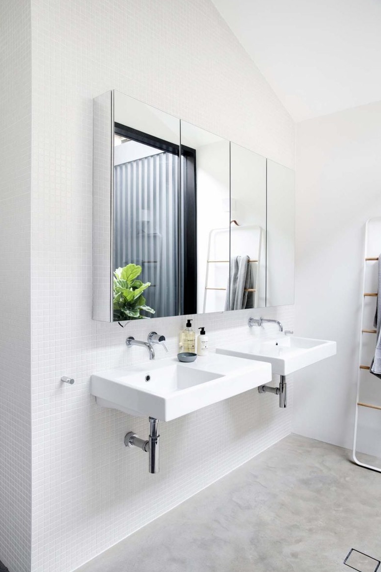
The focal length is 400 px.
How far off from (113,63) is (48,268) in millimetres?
1069

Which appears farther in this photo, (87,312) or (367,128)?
(367,128)

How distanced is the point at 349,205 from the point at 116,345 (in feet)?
7.01

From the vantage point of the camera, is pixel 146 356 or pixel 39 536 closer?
pixel 39 536

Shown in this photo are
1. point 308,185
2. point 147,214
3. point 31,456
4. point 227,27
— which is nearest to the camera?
point 31,456

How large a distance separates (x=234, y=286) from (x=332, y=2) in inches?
67.7

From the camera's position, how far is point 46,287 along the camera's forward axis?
1.71 metres

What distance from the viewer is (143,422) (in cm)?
213

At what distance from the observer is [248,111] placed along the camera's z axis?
285 cm

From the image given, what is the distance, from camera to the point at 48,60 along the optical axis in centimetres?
170

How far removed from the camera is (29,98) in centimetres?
166

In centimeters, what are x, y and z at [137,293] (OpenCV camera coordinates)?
(-26, 4, 194)

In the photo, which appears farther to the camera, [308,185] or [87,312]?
[308,185]

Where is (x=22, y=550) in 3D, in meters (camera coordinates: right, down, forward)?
(-0.71, 1.13, 1.70)

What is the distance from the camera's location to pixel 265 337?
3072mm

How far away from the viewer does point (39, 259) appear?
1689 millimetres

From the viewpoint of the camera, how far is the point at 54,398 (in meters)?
1.75

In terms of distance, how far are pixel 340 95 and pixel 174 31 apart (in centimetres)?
138

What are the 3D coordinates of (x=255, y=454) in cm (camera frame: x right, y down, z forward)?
(49, 126, 297)

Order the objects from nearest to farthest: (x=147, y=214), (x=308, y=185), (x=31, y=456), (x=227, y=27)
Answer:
(x=31, y=456)
(x=147, y=214)
(x=227, y=27)
(x=308, y=185)

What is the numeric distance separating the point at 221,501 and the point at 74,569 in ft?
2.96

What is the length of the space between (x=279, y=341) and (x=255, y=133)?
1.55 meters

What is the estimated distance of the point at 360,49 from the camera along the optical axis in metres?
2.54
